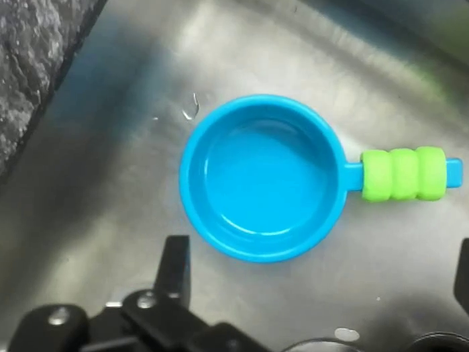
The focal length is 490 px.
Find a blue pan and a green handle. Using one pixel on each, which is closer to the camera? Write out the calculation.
Blue pan: at (264, 179), depth ≈ 37.8 cm
Green handle: at (404, 174), depth ≈ 32.0 cm
Depths: 32.0 < 37.8
Closer to the camera: green handle
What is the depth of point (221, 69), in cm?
37.5
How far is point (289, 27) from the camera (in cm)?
36.4
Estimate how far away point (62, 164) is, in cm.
34.4
